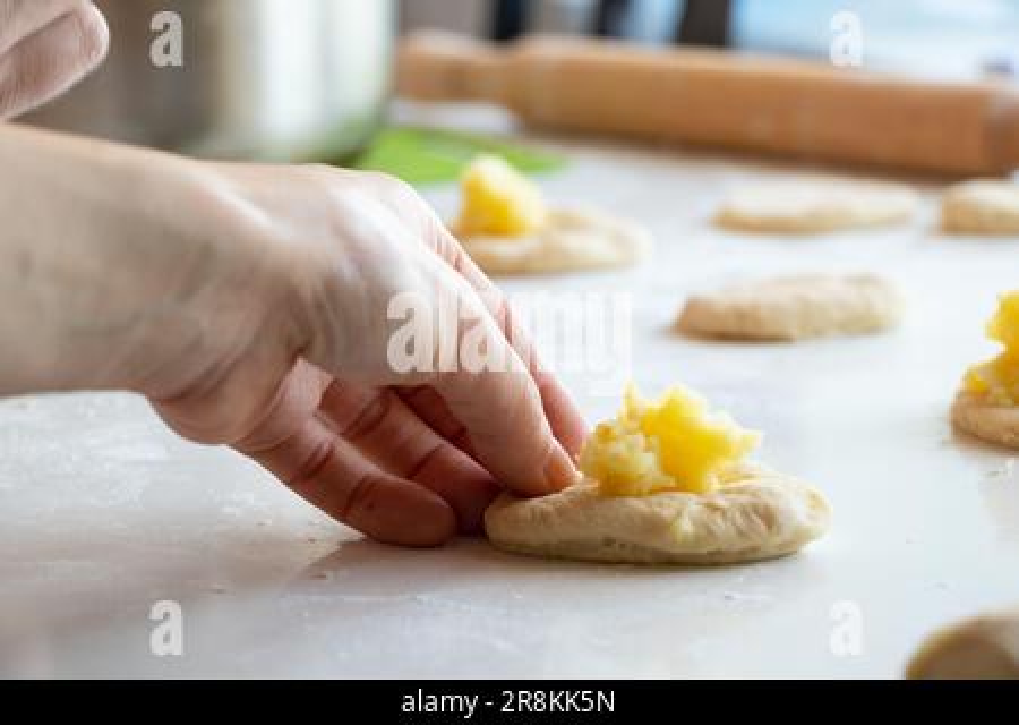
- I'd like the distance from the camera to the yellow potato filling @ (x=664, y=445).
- about 75.1 centimeters
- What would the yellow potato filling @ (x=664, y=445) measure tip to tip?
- about 4.8 centimeters
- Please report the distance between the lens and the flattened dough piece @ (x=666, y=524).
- about 73.1 centimeters
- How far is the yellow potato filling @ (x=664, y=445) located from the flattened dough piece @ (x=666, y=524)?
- about 2.8 centimeters
